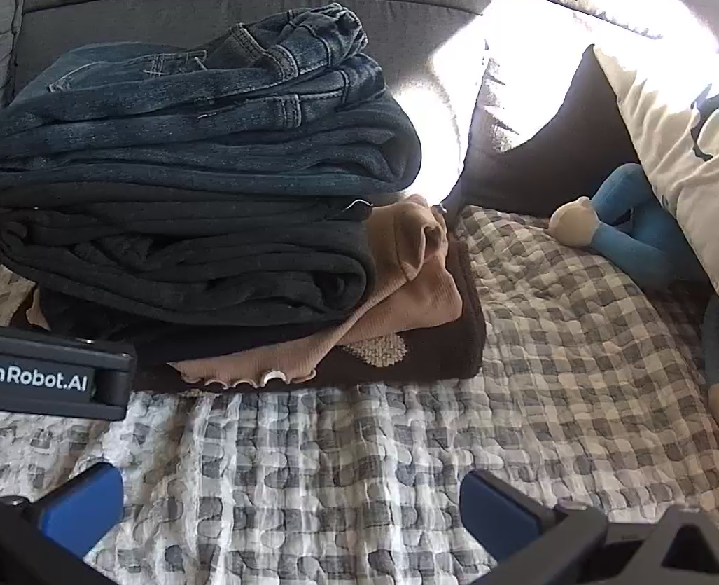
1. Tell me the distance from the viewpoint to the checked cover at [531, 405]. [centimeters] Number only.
41.1
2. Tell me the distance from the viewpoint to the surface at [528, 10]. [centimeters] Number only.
56.3
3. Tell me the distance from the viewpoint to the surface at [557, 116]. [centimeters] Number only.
58.0
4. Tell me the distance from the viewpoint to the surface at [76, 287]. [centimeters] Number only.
28.4
